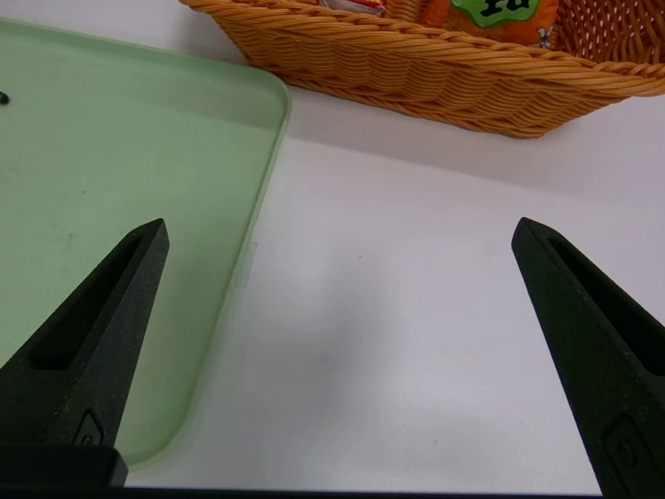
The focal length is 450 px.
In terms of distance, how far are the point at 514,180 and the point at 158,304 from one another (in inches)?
9.61

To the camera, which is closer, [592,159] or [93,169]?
[93,169]

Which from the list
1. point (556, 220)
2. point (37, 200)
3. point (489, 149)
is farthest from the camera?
point (489, 149)

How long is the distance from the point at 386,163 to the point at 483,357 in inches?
5.45

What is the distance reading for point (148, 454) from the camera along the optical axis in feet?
0.72

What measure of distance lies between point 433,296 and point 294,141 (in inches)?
5.50

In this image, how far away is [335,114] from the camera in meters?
0.33

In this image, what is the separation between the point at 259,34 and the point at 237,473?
250 millimetres

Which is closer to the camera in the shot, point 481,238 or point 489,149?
point 481,238

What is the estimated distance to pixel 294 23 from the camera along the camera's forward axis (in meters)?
0.24

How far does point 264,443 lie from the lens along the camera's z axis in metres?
0.23

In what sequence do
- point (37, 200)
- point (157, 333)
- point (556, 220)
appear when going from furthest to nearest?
1. point (556, 220)
2. point (37, 200)
3. point (157, 333)

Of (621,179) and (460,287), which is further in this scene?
(621,179)

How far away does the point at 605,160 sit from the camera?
32.8 centimetres

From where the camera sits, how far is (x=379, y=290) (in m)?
0.27

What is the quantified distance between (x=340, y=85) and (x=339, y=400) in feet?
0.69

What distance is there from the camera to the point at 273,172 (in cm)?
29.9

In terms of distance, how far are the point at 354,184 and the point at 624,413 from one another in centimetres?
23.8

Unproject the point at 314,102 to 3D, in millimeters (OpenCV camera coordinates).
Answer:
(-13, -107, 328)

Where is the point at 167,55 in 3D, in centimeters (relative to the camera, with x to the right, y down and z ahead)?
(-12.2, -14.3, 32.2)

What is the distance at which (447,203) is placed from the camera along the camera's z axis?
0.30 metres

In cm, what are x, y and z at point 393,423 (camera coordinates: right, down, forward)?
(3.2, 9.2, 23.8)

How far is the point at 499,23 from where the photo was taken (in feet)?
1.03
